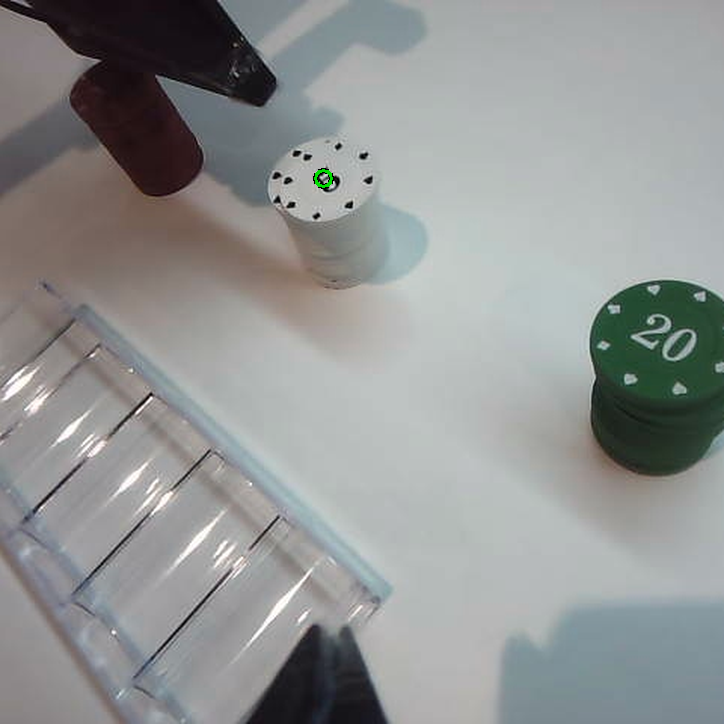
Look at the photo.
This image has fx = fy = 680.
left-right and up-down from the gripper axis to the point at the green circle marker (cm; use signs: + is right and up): [-2.1, 0.5]
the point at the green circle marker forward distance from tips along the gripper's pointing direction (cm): 19.2
